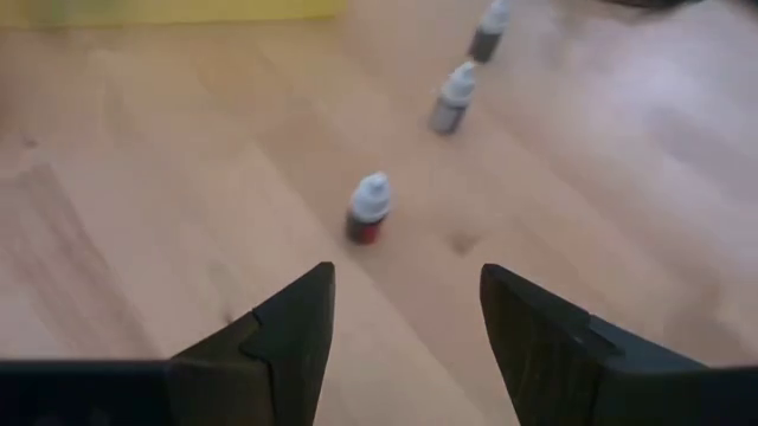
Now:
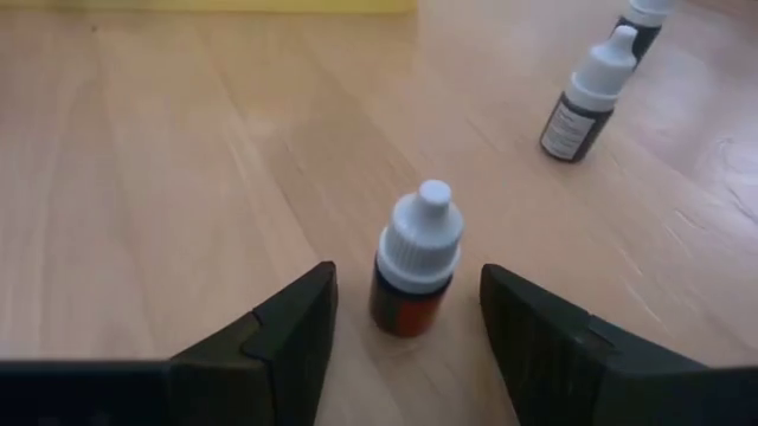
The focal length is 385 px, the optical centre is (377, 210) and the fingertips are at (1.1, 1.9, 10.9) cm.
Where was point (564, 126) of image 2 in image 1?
[441, 115]
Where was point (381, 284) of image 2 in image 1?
[354, 220]
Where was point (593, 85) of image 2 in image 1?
[455, 94]
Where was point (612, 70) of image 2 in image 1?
[465, 86]
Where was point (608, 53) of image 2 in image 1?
[461, 77]
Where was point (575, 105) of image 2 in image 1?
[446, 104]
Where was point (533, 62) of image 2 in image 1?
[425, 57]
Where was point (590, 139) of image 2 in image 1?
[458, 120]
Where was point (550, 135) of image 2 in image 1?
[434, 120]
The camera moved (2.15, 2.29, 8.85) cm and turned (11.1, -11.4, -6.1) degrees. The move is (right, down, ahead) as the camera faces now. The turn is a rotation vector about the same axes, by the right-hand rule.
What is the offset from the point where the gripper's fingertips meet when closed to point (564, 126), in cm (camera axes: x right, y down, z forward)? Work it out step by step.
Same point in image 1: (441, 115)
Lens distortion: small
With the camera's turn undone = (441, 115) rotated by (-11.1, 11.4, 6.1) degrees = (527, 200)
Parallax in y = 200 - 126 = 74 px
Pixels from centre = 200 - 210 = -10 px
Depth = (focal length * move down - pixels from centre * move ahead) / parallax = (385 * 2.29 - (-10) * 8.85) / 74 = (881.65 - (-88.5)) / 74 = 970.15 / 74 = 13.1 cm
Right of the camera = (x - centre x) * depth / focal length = (564 - 377) * 13.1 / 385 = 6.4 cm
Down from the camera = (y - centre y) * depth / focal length = (126 - 210) * 13.1 / 385 = -2.9 cm
Offset = (right, down, depth) - fingertips = (6.4, -2.9, 13.1) - (1.1, 1.9, 10.9) = (5.3, -4.8, 2.2) cm
Between the fingers? no
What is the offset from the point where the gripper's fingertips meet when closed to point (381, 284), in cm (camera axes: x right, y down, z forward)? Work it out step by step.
Same point in image 1: (354, 220)
Lens distortion: small
With the camera's turn undone = (354, 220) rotated by (-11.1, 11.4, 6.1) degrees = (426, 298)
Parallax in x = 426 - 381 = 45 px
Pixels from centre = 426 - 377 = 49 px
Depth = (focal length * move right - pixels from centre * move ahead) / parallax = (385 * 2.15 - 49 * 8.85) / 45 = (827.75 - 433.65) / 45 = 394.1 / 45 = 8.8 cm
Right of the camera = (x - centre x) * depth / focal length = (381 - 377) * 8.8 / 385 = 0.1 cm
Down from the camera = (y - centre y) * depth / focal length = (284 - 210) * 8.8 / 385 = 1.7 cm
Offset = (right, down, depth) - fingertips = (0.1, 1.7, 8.8) - (1.1, 1.9, 10.9) = (-1.0, -0.2, -2.1) cm
Between the fingers? yes
